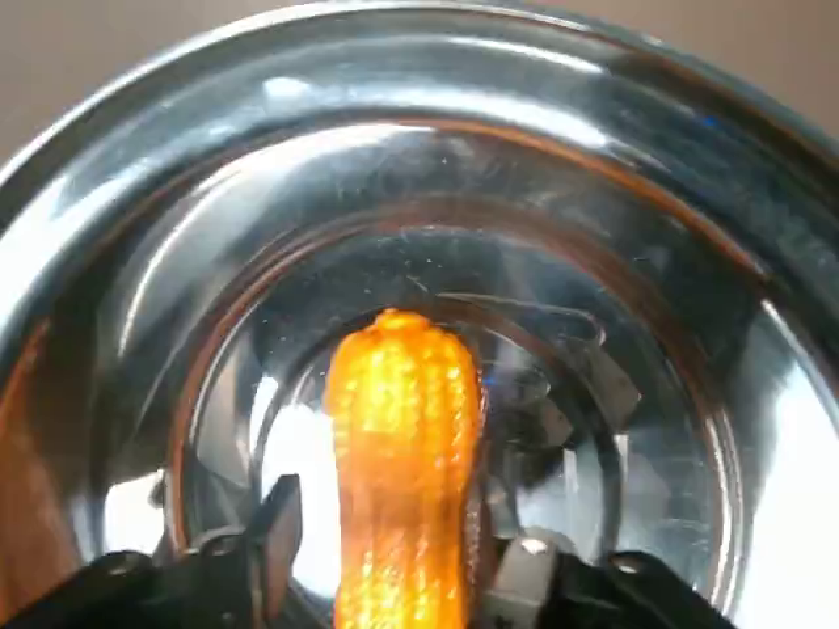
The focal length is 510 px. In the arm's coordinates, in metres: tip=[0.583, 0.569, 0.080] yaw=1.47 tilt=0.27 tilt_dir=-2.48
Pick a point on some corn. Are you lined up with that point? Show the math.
Corn: pixel (400, 447)
Where the gripper would land: (420, 466)
Offset right in the image ≈ -0.007 m
Offset up in the image ≈ 0.008 m
Image right, in the arm's axes = (cos(yaw), sin(yaw)) = (cos(1.47), sin(1.47)) = (0.101, 0.995)
Image up, in the arm's axes = (-sin(yaw), cos(yaw)) = (-0.995, 0.101)
Move = offset right * image right + offset up * image up = -0.007 * (0.101, 0.995) + 0.008 * (-0.995, 0.101) = (-0.009, -0.006) m
New position = tip + move = (0.583, 0.569) + (-0.009, -0.006) = (0.574, 0.563) m
Distance to move = sqrt((-0.009)^2 + (-0.006)^2) = 0.011 m
Lined up (within 0.02 m)? 0.011 < 0.02, so yes
